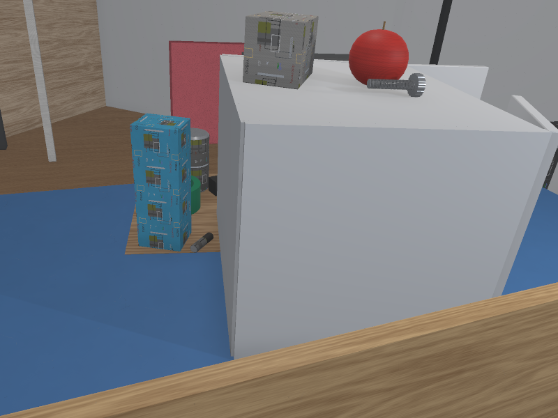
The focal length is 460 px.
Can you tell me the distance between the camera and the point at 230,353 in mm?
559

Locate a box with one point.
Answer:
[279, 49]

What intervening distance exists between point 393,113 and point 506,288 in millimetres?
410

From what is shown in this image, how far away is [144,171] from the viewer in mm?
692

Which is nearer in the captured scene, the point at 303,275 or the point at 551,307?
the point at 551,307

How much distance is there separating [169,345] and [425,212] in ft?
1.130

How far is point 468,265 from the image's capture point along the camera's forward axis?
1.783ft

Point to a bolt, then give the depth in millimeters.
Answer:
(410,85), 566 millimeters

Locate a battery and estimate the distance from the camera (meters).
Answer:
(201, 242), 0.757 meters

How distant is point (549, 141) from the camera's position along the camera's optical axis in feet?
1.597

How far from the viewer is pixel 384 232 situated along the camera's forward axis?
500mm

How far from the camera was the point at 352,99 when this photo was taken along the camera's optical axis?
0.537 m

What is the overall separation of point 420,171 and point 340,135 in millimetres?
100

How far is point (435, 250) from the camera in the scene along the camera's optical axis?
52.4cm

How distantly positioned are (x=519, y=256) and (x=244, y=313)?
0.567 meters

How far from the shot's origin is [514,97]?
62.7cm

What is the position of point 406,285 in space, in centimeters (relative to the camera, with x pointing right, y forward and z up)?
(15.1, 54.2, -9.1)

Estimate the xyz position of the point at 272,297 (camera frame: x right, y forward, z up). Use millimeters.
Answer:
(-7, 517, -100)

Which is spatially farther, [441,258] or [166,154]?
[166,154]

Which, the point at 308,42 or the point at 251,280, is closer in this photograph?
the point at 251,280
